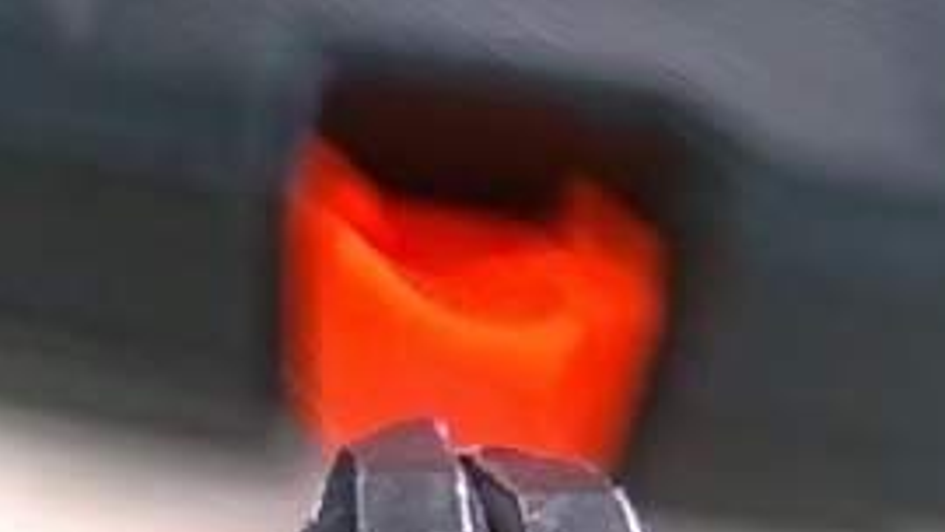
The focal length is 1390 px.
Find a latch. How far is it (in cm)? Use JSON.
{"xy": [463, 306], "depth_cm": 11.5}
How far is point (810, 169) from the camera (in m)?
0.11
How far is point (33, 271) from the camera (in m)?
0.12
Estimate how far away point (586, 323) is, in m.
0.11
